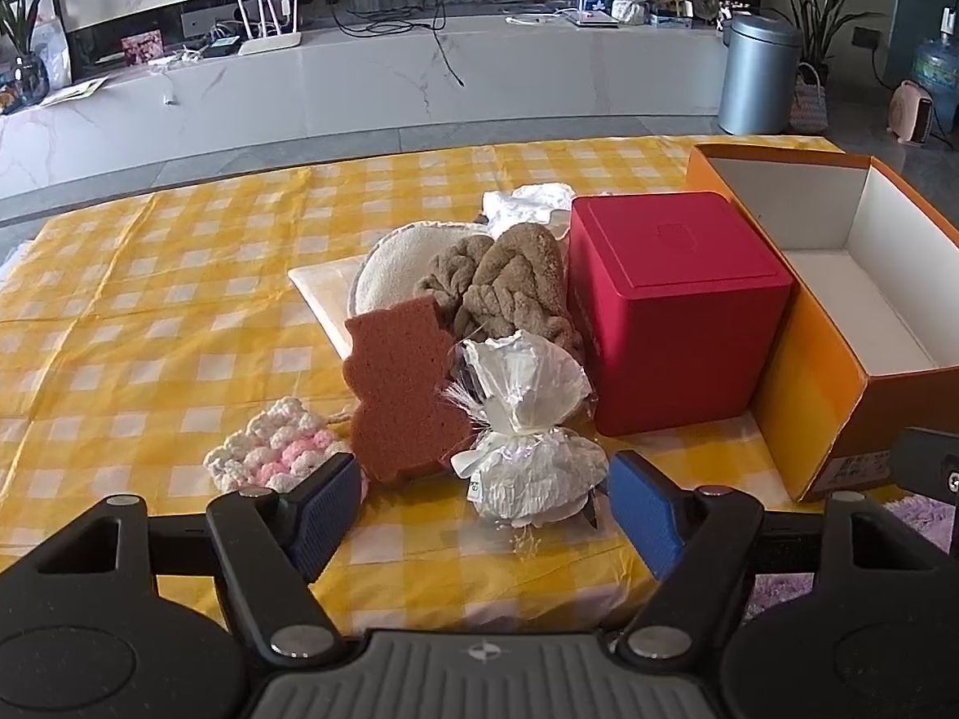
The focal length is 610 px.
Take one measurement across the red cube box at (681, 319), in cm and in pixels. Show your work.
True size ≈ 16.2 cm
Opposite edges: (677, 193), (686, 424)
Apparent size = √((686 − 677)² + (424 − 193)²) = 231 px
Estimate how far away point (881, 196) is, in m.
0.502
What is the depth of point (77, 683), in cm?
4.5
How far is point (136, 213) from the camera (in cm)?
66.7
